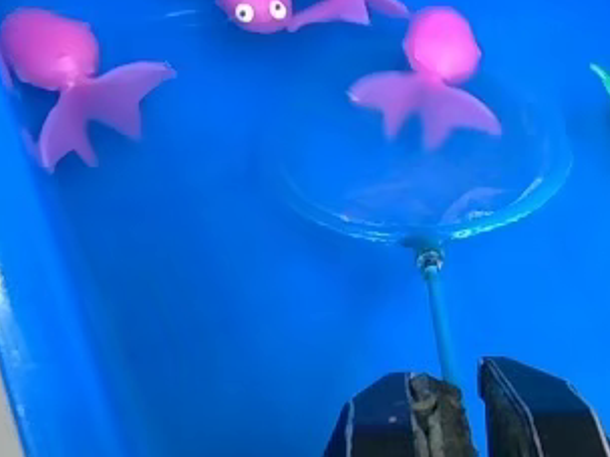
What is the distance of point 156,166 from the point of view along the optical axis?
0.18 m

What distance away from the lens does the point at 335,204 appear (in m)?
0.18

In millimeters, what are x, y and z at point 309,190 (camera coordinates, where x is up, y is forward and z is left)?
(8, 181, -1)

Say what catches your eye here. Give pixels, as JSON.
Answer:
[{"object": "net", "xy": [417, 180]}]

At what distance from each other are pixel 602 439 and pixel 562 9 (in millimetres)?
180

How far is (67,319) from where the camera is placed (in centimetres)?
11.1

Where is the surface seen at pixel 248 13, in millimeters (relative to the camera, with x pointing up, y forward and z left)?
(50, 196, 13)

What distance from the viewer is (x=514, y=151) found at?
0.614 ft

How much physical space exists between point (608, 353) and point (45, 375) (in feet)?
0.40

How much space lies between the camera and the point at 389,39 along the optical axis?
0.21 m

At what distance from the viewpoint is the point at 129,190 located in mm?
181

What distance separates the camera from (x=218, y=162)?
0.19 metres

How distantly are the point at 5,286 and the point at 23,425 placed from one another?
0.02 metres

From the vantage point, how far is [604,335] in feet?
0.57
